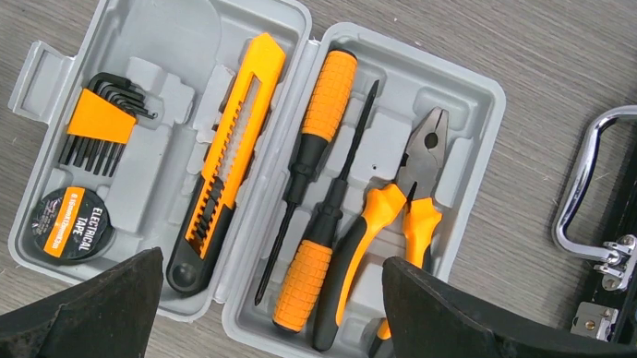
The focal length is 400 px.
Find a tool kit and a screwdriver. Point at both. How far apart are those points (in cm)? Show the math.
Tool kit: at (274, 152), depth ~ 23.7 cm
Screwdriver: at (306, 271), depth ~ 23.4 cm
Gap in the image plane ~ 7.3 cm
Depth gap = 23.7 - 23.4 = 0.3 cm
Distance = sqrt(gap in the image plane**2 + depth gap**2) = sqrt(7.3**2 + 0.3**2) = 7.3 cm
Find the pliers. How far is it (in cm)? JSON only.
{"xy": [407, 194], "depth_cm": 24.2}
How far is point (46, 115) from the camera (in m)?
0.225
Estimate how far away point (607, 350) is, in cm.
6.1
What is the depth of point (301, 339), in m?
0.243
